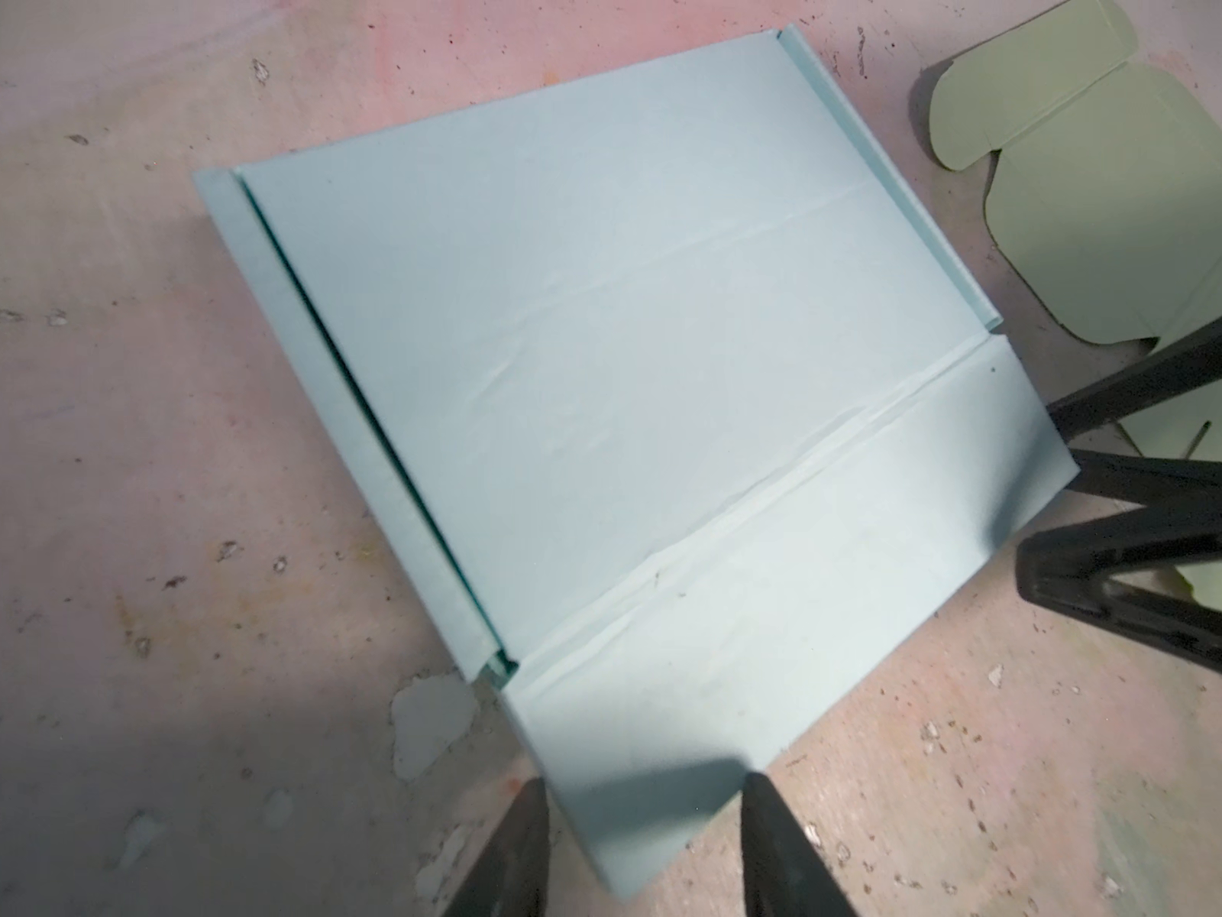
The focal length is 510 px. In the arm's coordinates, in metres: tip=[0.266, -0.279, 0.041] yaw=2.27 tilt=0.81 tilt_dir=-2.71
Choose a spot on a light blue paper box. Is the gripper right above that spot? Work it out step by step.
Light blue paper box: pixel (628, 310)
Where the gripper would land: (637, 799)
Error right in the picture ~ -0.006 m
Error up in the picture ~ 0.090 m
Picture right, in the arm's axes = (cos(yaw), sin(yaw)) = (cos(2.27), sin(2.27)) = (-0.644, 0.765)
Picture up, in the arm's axes = (-sin(yaw), cos(yaw)) = (-0.765, -0.644)
Move = error right * picture right + error up * picture up = -0.006 * (-0.644, 0.765) + 0.090 * (-0.765, -0.644) = (-0.065, -0.063) m
New position = tip + move = (0.266, -0.279) + (-0.065, -0.063) = (0.201, -0.342) m
Length of the move = sqrt((-0.065)**2 + (-0.063)**2) = 0.091 m
Lined up (within 0.02 m)? 0.091 >= 0.02, so no
